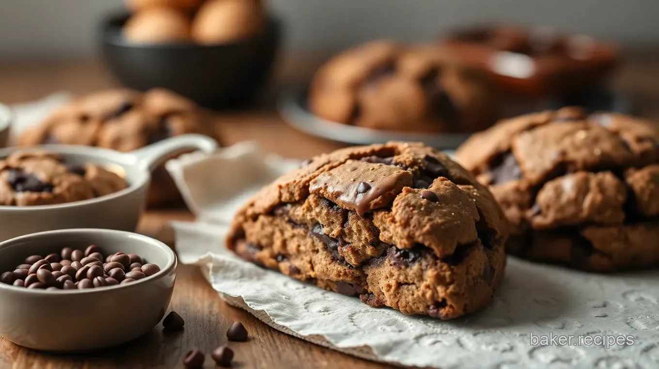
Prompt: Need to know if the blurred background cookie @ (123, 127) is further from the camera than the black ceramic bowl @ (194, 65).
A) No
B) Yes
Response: A

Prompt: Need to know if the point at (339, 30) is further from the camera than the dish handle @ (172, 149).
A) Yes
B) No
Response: A

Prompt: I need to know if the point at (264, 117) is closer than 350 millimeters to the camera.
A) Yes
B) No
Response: B

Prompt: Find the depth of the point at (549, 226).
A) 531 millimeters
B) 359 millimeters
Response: A

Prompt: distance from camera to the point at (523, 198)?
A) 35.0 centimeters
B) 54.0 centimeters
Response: B

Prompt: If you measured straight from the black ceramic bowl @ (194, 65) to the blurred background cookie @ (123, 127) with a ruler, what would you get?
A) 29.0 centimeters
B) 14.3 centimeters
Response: B

